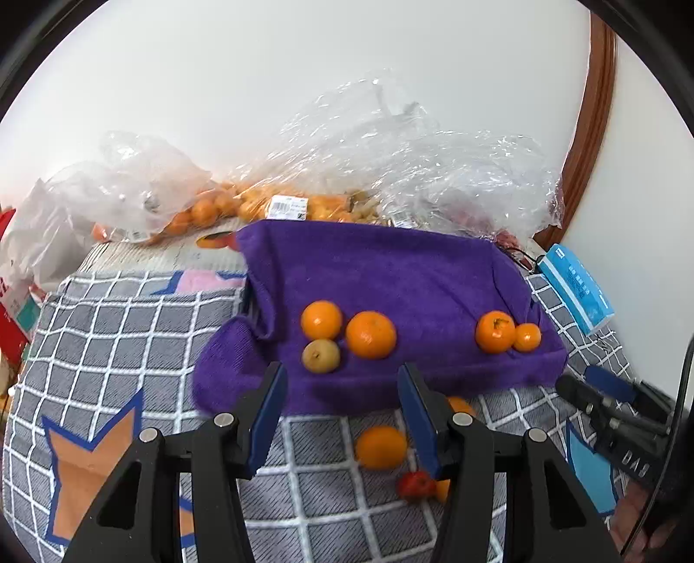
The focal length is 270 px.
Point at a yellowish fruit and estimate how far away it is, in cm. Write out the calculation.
Pixel: (321, 354)
Edges: (302, 356), (339, 356)
Apparent size = 339 - 302 = 37 px
Physical size ≈ 2.8 cm
Depth = focal length × physical size / apparent size = 270 × 2.8 / 37 = 20.4 cm
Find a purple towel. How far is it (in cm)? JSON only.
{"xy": [434, 282], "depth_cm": 30.9}
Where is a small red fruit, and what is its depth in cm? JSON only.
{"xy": [415, 485], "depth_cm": 13.7}
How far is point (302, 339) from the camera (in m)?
0.222
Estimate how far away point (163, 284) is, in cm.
24.0
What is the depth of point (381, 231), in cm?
31.8
